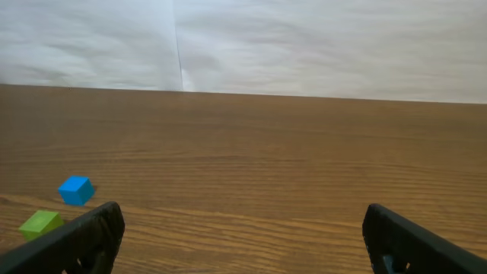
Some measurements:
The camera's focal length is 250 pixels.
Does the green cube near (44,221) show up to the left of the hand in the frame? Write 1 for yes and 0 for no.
1

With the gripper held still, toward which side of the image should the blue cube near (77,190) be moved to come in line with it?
right

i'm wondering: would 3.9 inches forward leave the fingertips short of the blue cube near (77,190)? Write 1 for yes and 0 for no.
1

